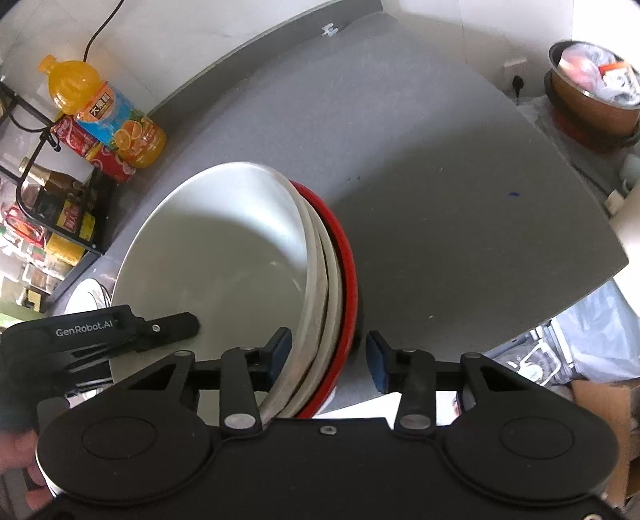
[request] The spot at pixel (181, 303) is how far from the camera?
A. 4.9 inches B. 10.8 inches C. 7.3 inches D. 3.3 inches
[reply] C. 7.3 inches
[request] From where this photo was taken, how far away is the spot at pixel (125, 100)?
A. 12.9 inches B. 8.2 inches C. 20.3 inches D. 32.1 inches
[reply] A. 12.9 inches
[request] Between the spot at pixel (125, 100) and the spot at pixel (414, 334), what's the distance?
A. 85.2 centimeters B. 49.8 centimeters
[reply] B. 49.8 centimeters
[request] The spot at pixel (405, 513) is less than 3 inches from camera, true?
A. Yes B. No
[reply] A. Yes
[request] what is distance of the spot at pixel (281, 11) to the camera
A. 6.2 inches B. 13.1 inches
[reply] B. 13.1 inches
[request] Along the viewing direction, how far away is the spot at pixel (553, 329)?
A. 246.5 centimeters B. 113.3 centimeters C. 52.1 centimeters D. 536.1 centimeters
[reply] C. 52.1 centimeters
